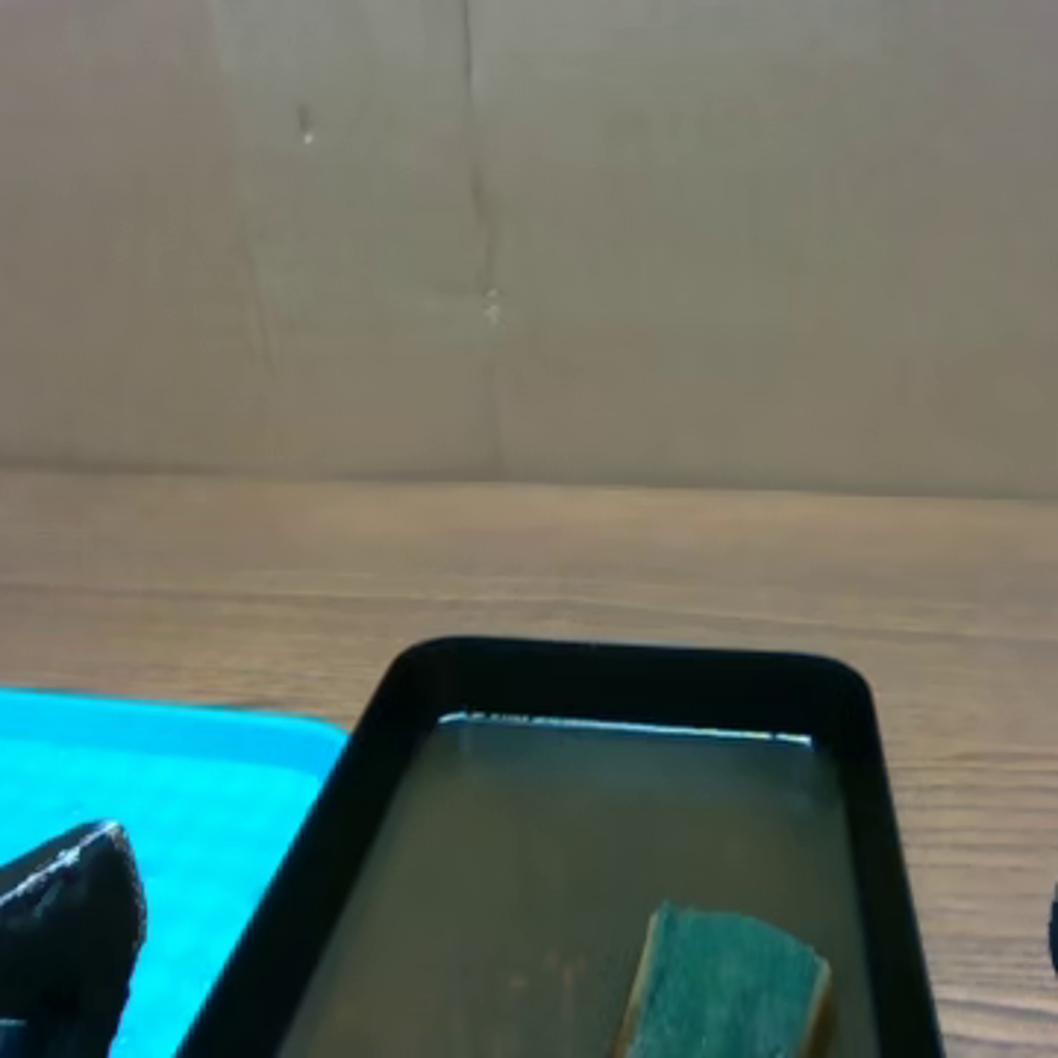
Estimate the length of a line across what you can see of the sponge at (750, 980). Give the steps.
Actual span ≈ 5.2 cm
Opposite edges: (636, 980), (827, 980)
Span in the image = 827 - 636 = 191 px
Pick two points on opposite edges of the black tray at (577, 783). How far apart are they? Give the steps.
Actual span ≈ 19.1 cm
Opposite edges: (295, 847), (900, 847)
Span in the image = 900 - 295 = 605 px
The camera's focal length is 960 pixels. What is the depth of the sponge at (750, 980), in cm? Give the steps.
Distance from the camera = focal length * actual span / span in the image = 960 * 5.2 / 191 = 26.1 cm
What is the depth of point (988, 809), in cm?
35.4
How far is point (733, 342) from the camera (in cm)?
57.9
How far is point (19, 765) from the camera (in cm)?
38.5
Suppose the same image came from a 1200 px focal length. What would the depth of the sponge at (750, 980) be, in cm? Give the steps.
Distance from the camera = focal length * actual span / span in the image = 1200 * 5.2 / 191 = 32.7 cm
